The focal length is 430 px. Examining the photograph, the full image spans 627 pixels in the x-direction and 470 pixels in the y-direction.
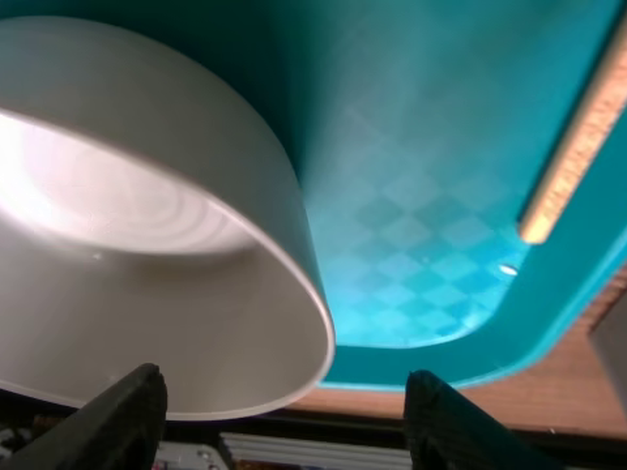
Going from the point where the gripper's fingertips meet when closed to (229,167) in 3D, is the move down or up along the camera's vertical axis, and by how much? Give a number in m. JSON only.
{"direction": "up", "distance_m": 0.046}

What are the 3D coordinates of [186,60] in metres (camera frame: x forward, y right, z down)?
(0.089, -0.027, -0.037)

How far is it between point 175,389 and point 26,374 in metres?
0.05

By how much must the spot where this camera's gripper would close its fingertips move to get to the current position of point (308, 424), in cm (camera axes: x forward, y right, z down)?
(17.4, 0.4, 8.7)

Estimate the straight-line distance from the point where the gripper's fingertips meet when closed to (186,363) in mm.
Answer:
61

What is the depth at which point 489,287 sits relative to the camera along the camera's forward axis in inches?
6.11

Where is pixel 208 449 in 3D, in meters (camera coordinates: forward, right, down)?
(0.277, -0.070, 0.143)

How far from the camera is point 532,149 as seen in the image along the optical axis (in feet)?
0.36

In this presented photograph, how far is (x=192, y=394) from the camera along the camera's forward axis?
138 mm

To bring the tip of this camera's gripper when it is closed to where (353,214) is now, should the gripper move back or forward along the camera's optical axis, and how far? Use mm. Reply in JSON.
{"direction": "forward", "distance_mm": 36}

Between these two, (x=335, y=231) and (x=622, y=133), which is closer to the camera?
(x=622, y=133)

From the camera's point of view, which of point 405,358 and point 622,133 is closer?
point 622,133

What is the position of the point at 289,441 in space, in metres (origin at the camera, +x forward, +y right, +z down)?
(0.267, -0.016, 0.131)

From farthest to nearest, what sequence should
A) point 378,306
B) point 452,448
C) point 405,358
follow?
point 405,358
point 378,306
point 452,448

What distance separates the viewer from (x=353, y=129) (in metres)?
0.11

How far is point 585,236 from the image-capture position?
0.12 metres

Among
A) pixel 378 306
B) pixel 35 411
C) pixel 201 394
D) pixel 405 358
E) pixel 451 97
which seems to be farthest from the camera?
pixel 35 411

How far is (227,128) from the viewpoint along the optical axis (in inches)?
3.23

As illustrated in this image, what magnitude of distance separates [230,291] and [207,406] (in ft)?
0.12

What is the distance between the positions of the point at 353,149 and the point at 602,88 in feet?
0.18

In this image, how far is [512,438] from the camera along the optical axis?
0.07 m

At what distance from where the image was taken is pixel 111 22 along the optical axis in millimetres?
91

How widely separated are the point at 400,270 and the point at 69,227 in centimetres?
11.5

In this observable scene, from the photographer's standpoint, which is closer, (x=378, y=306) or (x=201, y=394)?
(x=201, y=394)

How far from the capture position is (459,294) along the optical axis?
0.523 ft

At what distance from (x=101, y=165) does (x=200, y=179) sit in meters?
0.07

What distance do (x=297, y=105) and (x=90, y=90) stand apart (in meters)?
0.05
